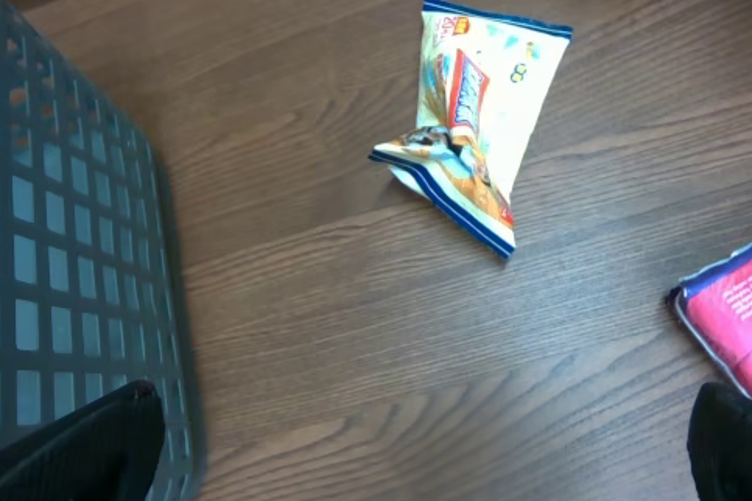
the grey basket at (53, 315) lateral offset from the fingertips:
Left by 198 mm.
fingertips to the grey basket along approach axis:
154 mm.
